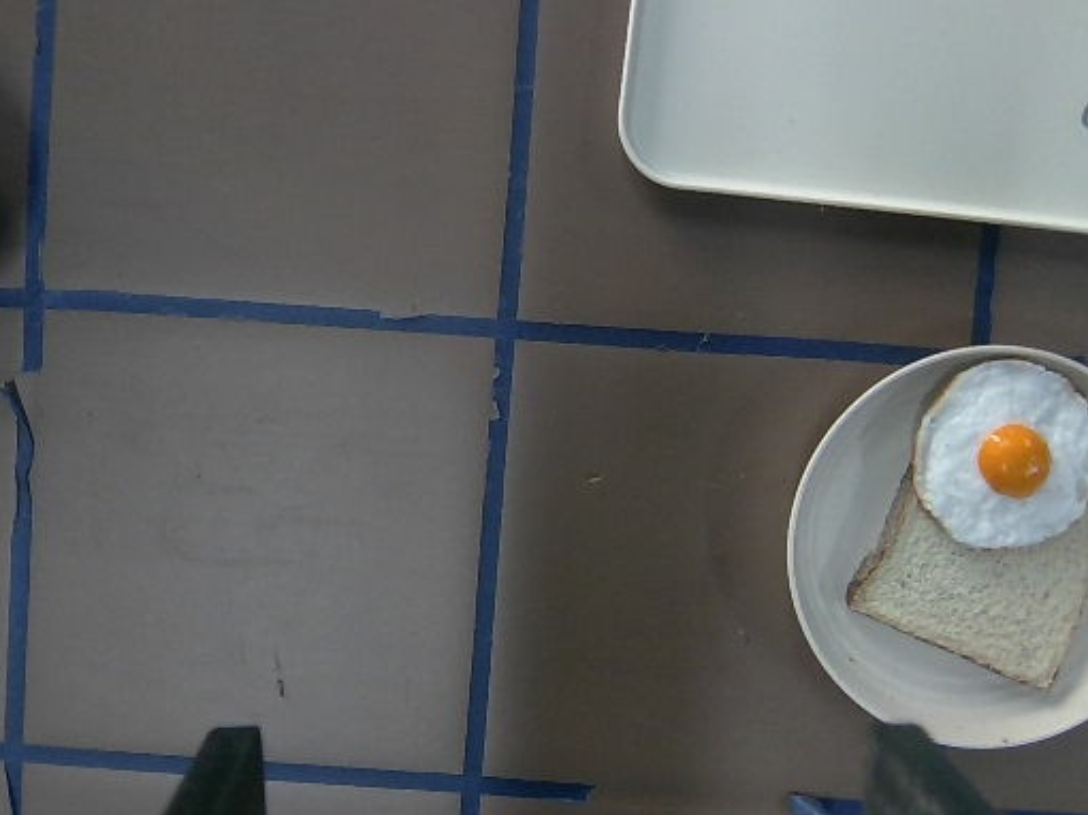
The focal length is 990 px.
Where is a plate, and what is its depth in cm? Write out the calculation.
Position in the image: (903, 679)
Opposite edges: (971, 348), (971, 745)
Span in pixels = 745 - 348 = 397 px
True span ~ 19.7 cm
Distance = focal length * true span / span in pixels = 990 * 19.7 / 397 = 49.1 cm
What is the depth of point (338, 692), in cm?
51.6
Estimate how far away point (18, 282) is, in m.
0.51
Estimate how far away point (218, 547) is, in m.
0.51
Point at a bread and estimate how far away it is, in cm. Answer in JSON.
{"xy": [1001, 606], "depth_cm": 49.0}
